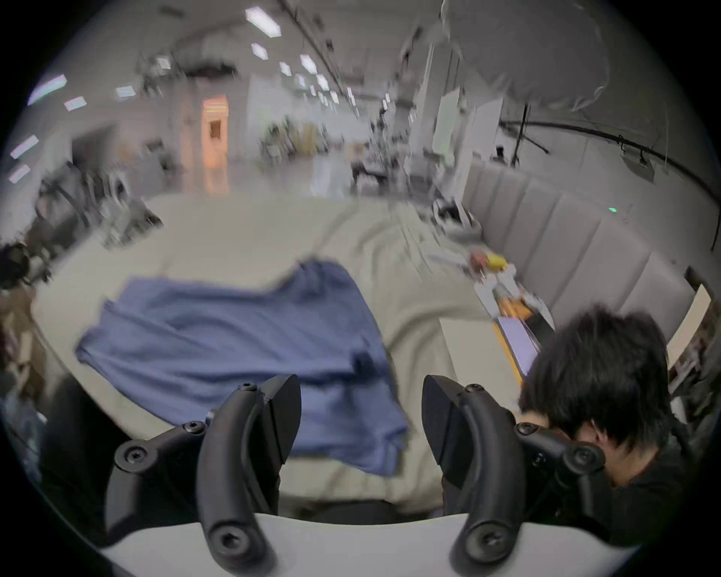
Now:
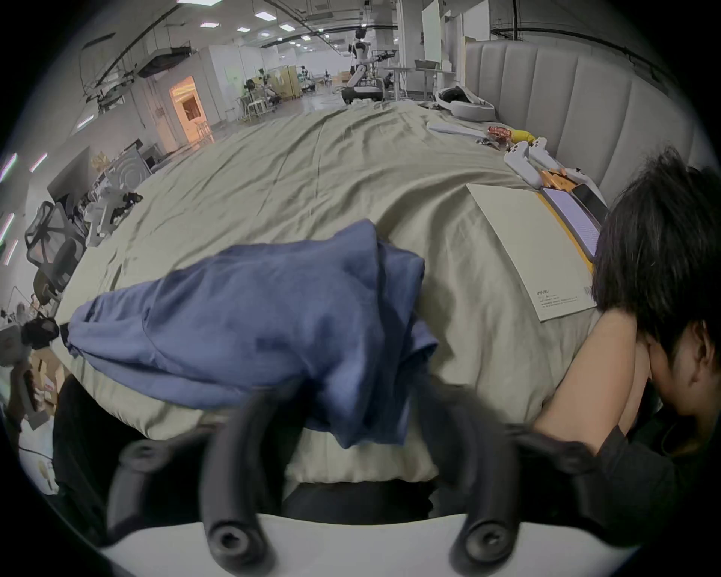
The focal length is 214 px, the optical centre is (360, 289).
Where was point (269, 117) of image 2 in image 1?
[281, 170]
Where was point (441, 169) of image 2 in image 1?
[425, 302]
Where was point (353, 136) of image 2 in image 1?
[364, 254]
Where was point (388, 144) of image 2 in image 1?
[390, 269]
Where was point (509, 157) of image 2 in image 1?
[479, 288]
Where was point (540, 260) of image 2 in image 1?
[479, 379]
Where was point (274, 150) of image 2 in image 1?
[299, 244]
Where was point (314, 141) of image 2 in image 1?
[332, 246]
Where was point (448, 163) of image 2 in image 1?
[431, 296]
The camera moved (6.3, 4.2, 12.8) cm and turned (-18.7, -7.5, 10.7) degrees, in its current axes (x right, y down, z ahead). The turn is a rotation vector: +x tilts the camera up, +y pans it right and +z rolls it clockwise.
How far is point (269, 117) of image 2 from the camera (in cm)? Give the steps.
In image 1: (281, 170)
Lens distortion: too large to triangulate
Estimated depth ≈ 334.7 cm
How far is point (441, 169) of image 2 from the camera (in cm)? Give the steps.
In image 1: (425, 302)
Lens distortion: too large to triangulate
Estimated depth ≈ 28.8 cm
